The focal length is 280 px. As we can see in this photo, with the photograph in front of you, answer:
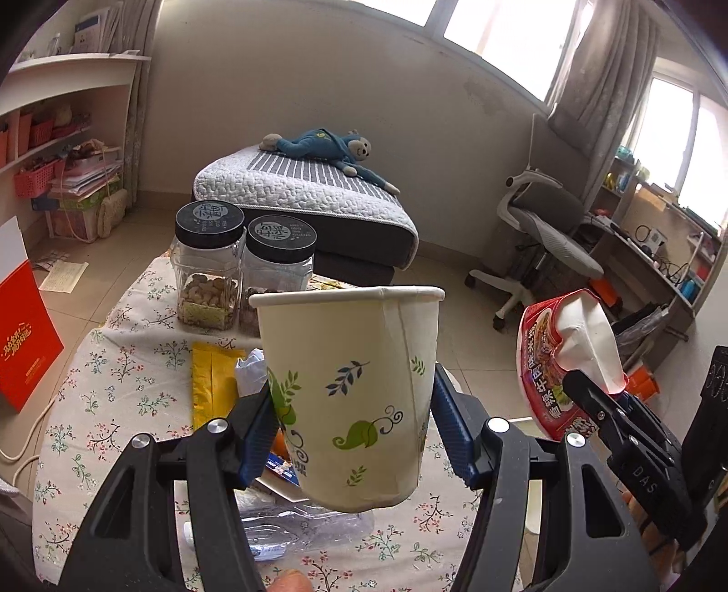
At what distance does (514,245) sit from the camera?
1.336 meters

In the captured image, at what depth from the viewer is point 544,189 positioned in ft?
3.350

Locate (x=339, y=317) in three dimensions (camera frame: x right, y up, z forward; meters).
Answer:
(-0.005, -0.004, 0.070)

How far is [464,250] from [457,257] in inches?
2.51

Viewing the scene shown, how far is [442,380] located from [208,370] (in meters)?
0.297

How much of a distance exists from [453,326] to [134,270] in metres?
1.189

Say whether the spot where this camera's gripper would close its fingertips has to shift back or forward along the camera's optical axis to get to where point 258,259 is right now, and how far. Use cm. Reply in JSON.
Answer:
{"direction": "forward", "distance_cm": 18.7}

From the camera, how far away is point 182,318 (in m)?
0.355

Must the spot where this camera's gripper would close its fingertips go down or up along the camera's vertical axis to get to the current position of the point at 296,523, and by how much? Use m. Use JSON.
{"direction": "down", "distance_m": 0.158}

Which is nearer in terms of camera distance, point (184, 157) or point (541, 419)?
point (541, 419)

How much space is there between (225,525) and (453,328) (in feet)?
3.545

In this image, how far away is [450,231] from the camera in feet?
4.597

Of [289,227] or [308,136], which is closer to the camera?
[289,227]

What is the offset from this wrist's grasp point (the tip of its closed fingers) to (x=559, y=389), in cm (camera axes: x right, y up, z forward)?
(14.8, -3.0, 2.8)

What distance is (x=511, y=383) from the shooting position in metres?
0.893

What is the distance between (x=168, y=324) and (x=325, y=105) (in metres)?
1.024

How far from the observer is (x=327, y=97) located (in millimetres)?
911

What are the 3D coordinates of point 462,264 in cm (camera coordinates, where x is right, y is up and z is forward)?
(59.7, 21.2, 151.6)

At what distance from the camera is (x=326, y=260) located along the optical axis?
0.687 m

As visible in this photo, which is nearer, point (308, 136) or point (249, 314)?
point (249, 314)

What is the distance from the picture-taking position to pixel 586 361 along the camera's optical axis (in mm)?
139

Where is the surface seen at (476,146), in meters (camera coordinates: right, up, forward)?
(0.564, 0.739, 1.106)

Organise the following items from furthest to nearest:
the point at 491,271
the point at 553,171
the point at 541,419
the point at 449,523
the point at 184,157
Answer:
1. the point at 491,271
2. the point at 553,171
3. the point at 184,157
4. the point at 449,523
5. the point at 541,419

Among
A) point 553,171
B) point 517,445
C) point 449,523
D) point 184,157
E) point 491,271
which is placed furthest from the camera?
point 491,271

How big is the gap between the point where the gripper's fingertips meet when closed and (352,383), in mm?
58

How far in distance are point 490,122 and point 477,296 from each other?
2.873 feet

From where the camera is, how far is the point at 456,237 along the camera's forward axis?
1.431 m
